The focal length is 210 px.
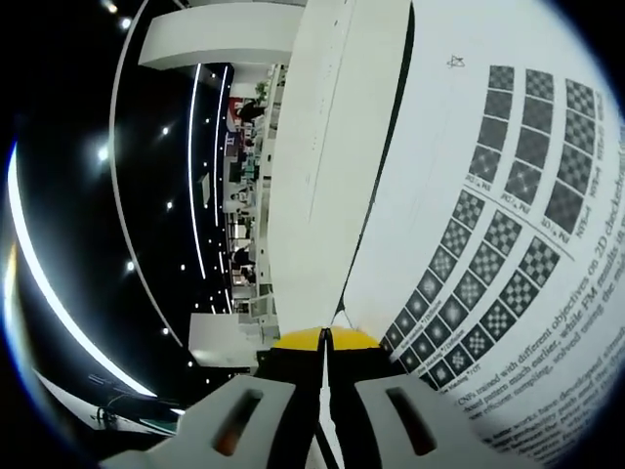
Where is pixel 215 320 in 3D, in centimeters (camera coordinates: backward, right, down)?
(-389.3, -233.3, 182.3)

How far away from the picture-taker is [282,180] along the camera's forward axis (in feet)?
1.476

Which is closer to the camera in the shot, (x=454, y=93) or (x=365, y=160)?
(x=454, y=93)

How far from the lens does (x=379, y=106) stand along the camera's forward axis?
0.094 meters

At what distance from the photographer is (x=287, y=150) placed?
40.2cm

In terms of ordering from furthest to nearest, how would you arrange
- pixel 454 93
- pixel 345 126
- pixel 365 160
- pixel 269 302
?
1. pixel 269 302
2. pixel 345 126
3. pixel 365 160
4. pixel 454 93

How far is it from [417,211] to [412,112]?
0.039 m

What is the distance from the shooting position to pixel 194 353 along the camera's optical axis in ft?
10.800

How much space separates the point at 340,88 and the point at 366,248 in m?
0.141

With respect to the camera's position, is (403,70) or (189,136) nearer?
(403,70)

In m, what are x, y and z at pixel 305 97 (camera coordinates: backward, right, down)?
(-0.267, -0.024, -0.221)

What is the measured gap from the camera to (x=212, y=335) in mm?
3580

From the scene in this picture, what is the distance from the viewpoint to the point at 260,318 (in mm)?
3057

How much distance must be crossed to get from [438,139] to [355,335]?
0.311ft

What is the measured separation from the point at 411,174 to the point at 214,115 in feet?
22.318

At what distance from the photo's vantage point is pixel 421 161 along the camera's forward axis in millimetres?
62

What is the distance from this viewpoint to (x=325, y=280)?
0.597ft
